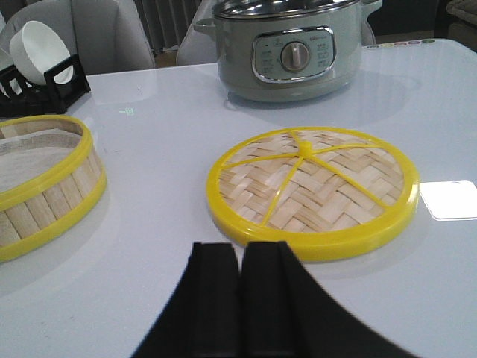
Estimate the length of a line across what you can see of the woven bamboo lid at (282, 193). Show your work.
Real size ≈ 20.3 cm
Edges: (207, 193), (417, 193)
Size in the image = 417 − 207 = 210 px
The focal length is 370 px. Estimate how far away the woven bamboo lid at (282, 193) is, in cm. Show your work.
Depth = focal length × real size ÷ size in the image = 370 × 20.3 ÷ 210 = 35.8 cm
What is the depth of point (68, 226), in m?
0.390
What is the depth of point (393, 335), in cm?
25.3
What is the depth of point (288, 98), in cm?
56.6
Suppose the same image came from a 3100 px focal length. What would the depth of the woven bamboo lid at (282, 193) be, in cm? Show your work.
Depth = focal length × real size ÷ size in the image = 3100 × 20.3 ÷ 210 = 299.7 cm
